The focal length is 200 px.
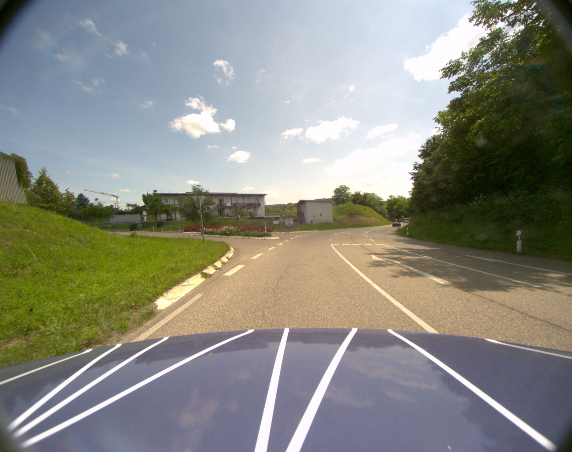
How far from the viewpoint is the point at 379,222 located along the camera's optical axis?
7120cm

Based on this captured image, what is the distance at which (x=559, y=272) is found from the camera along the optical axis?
6163mm

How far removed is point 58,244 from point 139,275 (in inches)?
124

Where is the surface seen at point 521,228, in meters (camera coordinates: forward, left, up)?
(10.97, -12.81, 0.01)

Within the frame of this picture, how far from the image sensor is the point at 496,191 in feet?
49.6

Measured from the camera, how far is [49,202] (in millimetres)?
24275

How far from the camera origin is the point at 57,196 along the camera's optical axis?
2401 centimetres

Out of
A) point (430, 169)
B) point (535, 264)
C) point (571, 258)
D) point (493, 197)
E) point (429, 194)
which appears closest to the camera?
point (535, 264)

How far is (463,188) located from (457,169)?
2496mm

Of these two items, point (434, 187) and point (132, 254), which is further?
point (434, 187)

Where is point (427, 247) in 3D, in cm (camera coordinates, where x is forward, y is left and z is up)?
(1340, -938, -126)

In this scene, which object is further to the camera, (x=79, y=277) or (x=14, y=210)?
(x=14, y=210)

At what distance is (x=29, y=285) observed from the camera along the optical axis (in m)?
4.23

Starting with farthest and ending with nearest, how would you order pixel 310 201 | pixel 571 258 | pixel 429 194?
pixel 310 201 > pixel 429 194 > pixel 571 258

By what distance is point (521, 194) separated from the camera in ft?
40.3

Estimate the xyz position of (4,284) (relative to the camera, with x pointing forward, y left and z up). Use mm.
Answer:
(3964, 5569, -1101)

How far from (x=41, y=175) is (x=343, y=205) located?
69780 mm

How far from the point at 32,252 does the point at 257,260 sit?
672cm

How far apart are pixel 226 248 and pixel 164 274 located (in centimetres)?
560

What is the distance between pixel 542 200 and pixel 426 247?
5609mm

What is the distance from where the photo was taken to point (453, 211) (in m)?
17.9

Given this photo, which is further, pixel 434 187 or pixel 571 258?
pixel 434 187

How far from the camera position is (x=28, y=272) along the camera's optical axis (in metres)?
4.64
